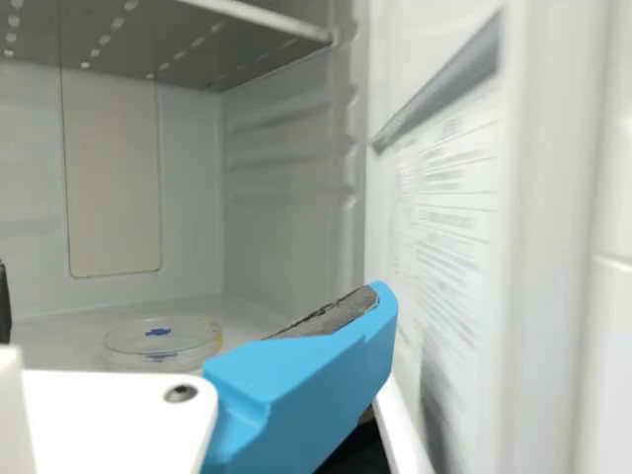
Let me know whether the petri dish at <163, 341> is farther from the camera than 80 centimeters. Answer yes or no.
No.
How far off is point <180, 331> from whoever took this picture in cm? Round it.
40 centimeters.
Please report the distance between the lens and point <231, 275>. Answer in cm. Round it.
59 centimeters.
